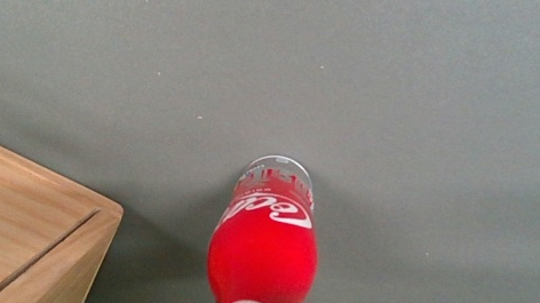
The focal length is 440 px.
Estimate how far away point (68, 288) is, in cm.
24.9
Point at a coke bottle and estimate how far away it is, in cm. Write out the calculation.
Pixel: (261, 257)
Opposite edges: (210, 280), (310, 285)
Size in pixels = sqrt((310 - 210)^2 + (285 - 280)^2) = 100 px
Physical size ≈ 4.2 cm
Distance = focal length * physical size / size in pixels = 440 * 4.2 / 100 = 18.5 cm
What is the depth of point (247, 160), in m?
0.305
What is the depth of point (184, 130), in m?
0.300
